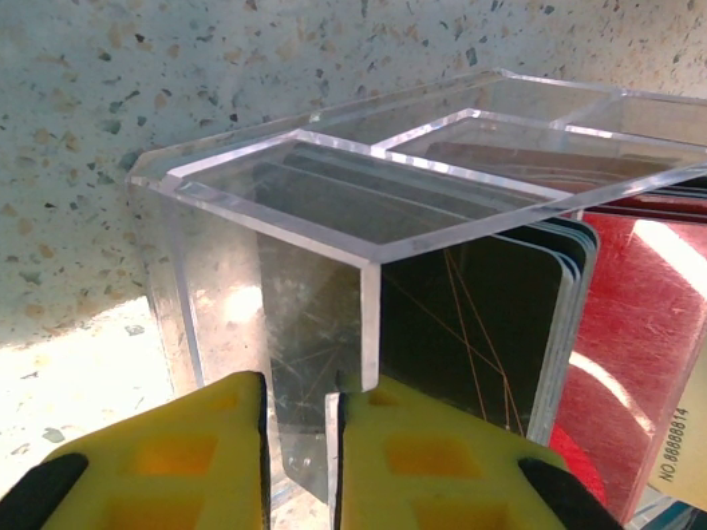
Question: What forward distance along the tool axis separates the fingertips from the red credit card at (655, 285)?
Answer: 5 mm

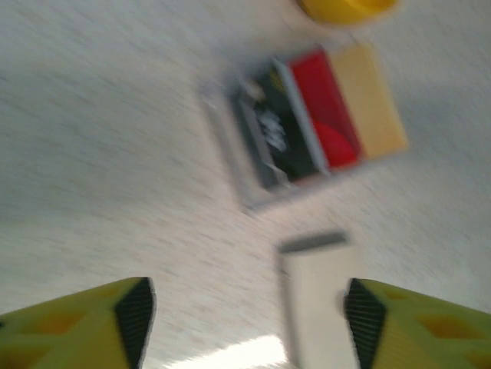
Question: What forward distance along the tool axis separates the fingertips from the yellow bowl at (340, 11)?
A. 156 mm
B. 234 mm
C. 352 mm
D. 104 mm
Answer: B

